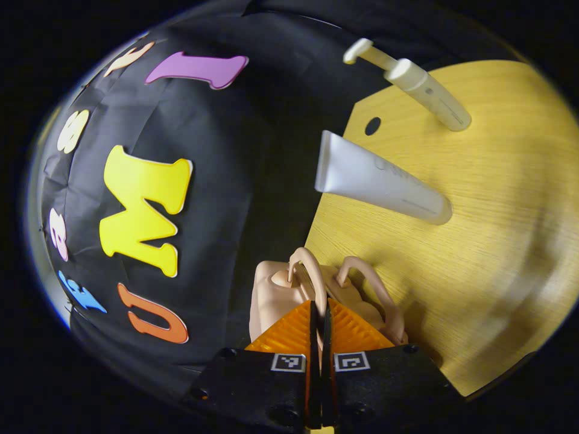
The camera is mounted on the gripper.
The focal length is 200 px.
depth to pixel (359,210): 334 millimetres.
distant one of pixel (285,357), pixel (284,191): Pixel (284,191).
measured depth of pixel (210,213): 437 millimetres.
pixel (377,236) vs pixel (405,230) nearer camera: Pixel (405,230).
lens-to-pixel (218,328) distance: 510 millimetres.
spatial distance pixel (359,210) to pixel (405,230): 120 millimetres.
